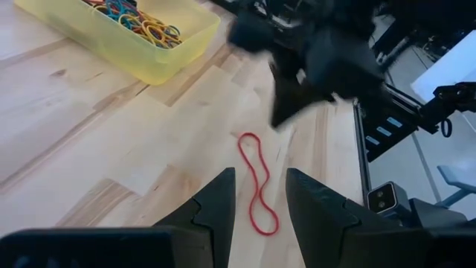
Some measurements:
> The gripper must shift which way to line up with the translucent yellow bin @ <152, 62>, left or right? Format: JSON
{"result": "left"}
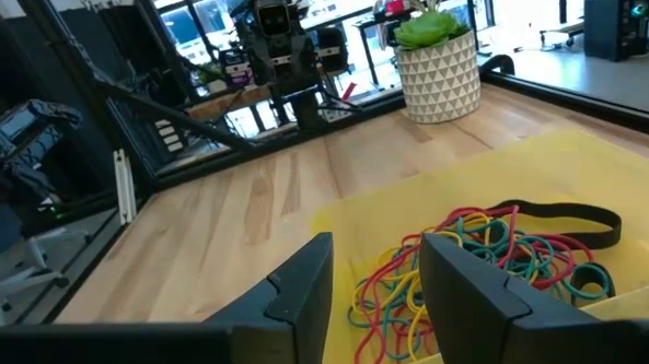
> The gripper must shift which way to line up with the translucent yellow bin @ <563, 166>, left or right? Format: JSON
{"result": "right"}
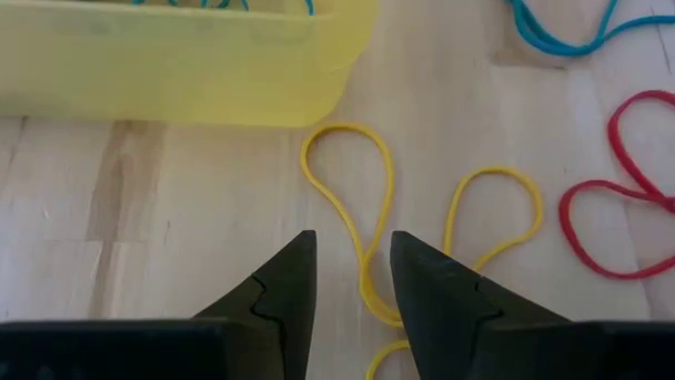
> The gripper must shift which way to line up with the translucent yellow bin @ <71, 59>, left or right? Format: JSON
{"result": "left"}
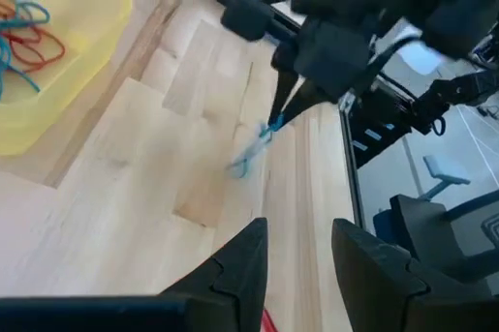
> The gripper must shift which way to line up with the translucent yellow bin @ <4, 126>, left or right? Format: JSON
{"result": "left"}
